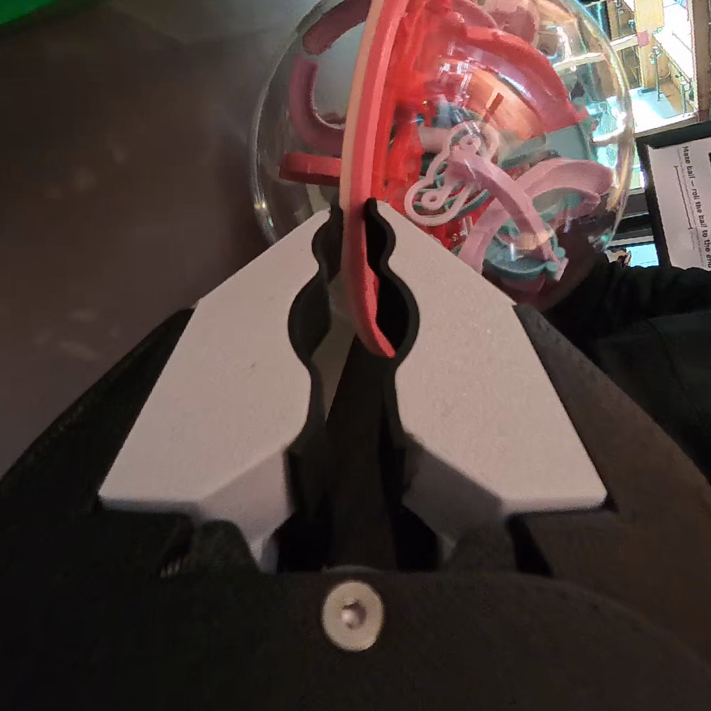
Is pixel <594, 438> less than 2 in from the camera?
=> No
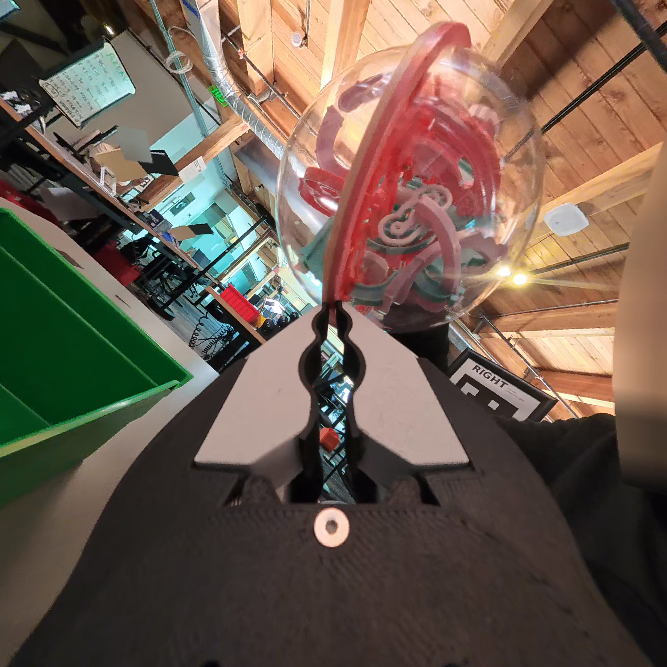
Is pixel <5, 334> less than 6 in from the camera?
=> No
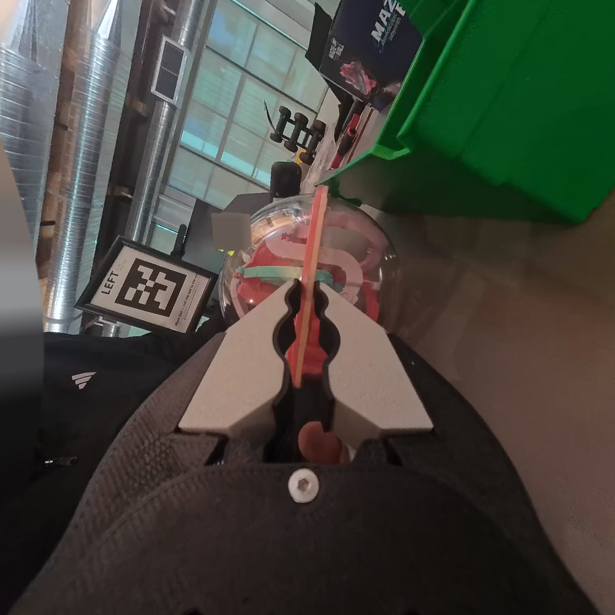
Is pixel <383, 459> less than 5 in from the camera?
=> Yes
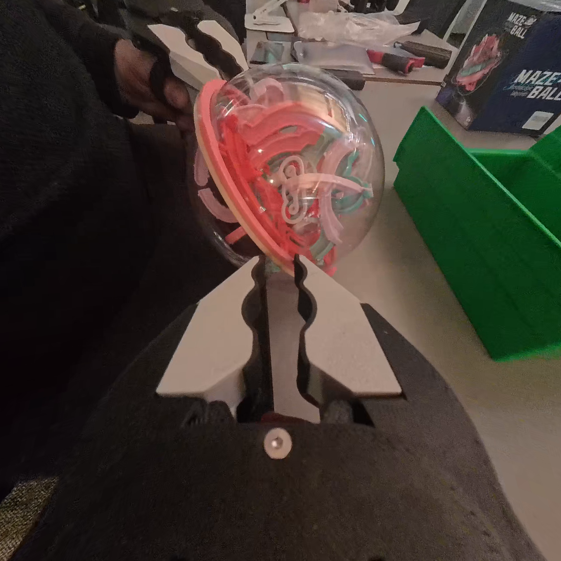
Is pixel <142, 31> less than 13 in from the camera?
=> Yes
